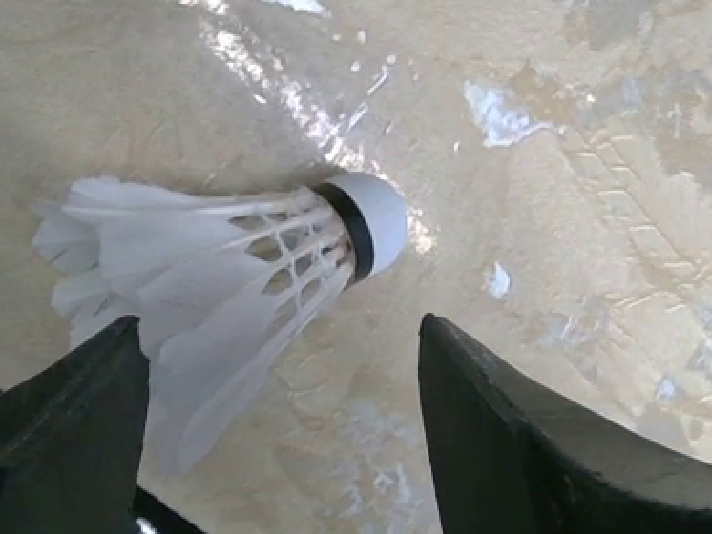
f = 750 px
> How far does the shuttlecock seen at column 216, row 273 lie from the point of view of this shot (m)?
approx. 0.144m
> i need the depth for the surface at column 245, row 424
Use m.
approx. 0.203m
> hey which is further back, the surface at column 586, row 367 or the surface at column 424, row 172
the surface at column 586, row 367
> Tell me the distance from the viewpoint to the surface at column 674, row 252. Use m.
approx. 0.243m
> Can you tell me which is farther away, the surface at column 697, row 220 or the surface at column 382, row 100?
the surface at column 697, row 220
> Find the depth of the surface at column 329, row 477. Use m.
approx. 0.216m
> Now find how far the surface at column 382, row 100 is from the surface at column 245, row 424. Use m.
approx. 0.094m
